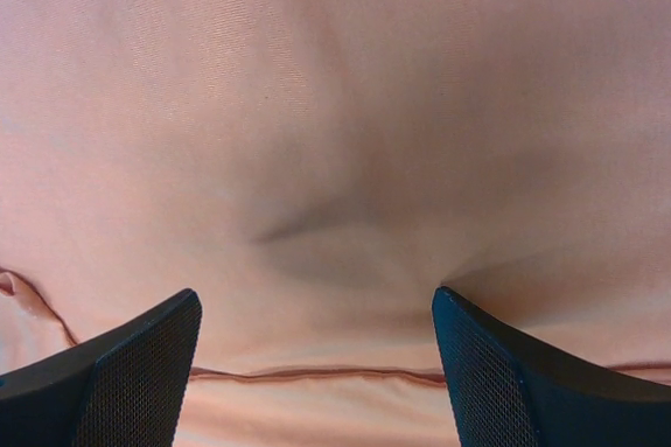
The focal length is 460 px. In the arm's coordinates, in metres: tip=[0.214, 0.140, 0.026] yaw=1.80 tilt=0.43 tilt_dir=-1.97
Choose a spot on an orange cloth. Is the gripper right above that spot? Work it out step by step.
Orange cloth: at (309, 141)
Spot straight below the gripper: (328, 273)
Offset right in the image ≈ -0.005 m
Offset up in the image ≈ 0.048 m
Image right, in the arm's axes = (cos(yaw), sin(yaw)) = (cos(1.80), sin(1.80)) = (-0.227, 0.974)
Image up, in the arm's axes = (-sin(yaw), cos(yaw)) = (-0.974, -0.227)
Move = offset right × image right + offset up × image up = -0.005 × (-0.227, 0.974) + 0.048 × (-0.974, -0.227) = (-0.046, -0.016) m
Goal = tip + move = (0.214, 0.140) + (-0.046, -0.016) = (0.168, 0.124) m
Length of the move = √((-0.046)² + (-0.016)²) = 0.049 m
Lined up (within 0.02 m)? 0.049 ≥ 0.02, so no
